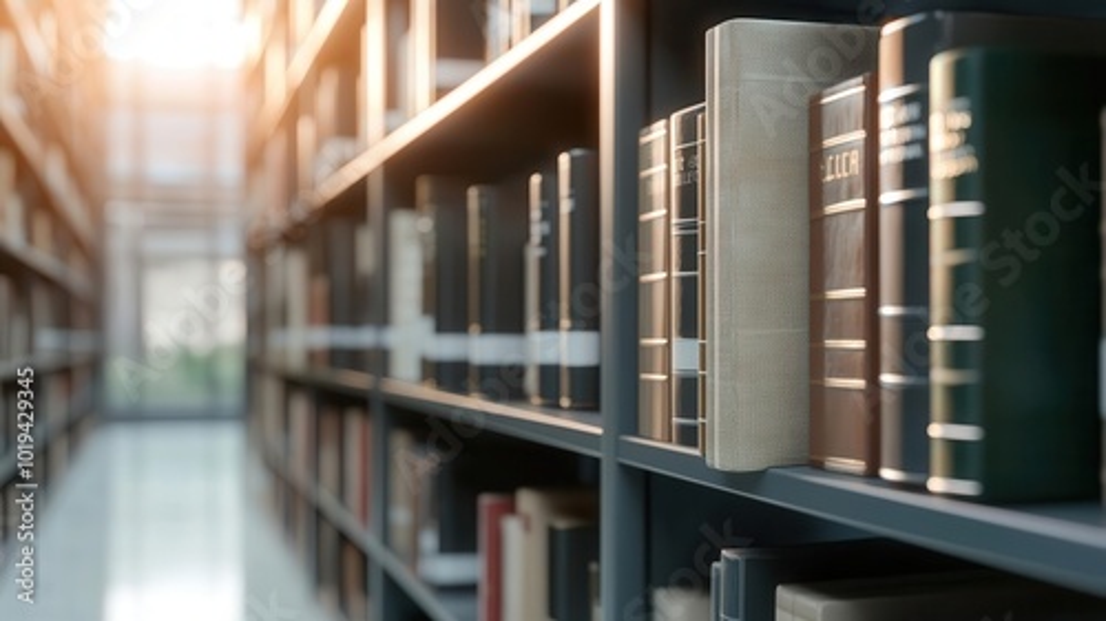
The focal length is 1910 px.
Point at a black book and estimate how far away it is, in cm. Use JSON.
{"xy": [686, 272], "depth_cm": 128.3}
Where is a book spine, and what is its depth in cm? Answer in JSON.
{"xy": [905, 250], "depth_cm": 105.3}
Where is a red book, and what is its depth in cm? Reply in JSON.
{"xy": [492, 553], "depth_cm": 186.3}
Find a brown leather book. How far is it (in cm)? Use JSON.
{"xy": [841, 277], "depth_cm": 112.1}
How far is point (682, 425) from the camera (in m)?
1.291
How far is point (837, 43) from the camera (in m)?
1.196
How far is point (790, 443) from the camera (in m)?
1.172
